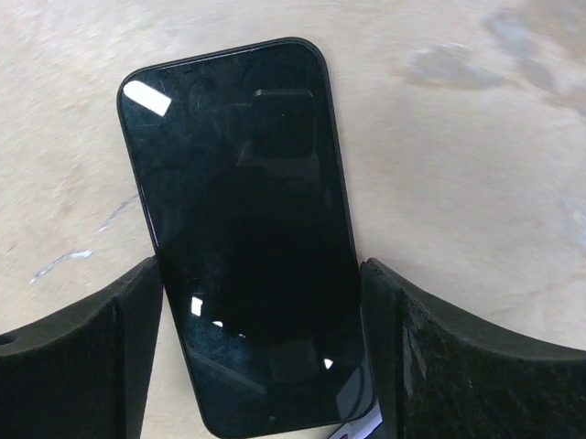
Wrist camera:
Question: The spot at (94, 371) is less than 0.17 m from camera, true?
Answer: Yes.

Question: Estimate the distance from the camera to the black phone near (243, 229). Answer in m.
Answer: About 0.145 m.

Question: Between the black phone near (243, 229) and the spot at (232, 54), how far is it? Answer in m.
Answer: About 0.060 m.

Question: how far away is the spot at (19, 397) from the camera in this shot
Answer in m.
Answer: About 0.057 m.

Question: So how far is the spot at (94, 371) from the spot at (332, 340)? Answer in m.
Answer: About 0.096 m.

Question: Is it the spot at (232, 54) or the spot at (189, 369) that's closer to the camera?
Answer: The spot at (232, 54).

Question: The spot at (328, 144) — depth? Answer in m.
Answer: About 0.139 m.

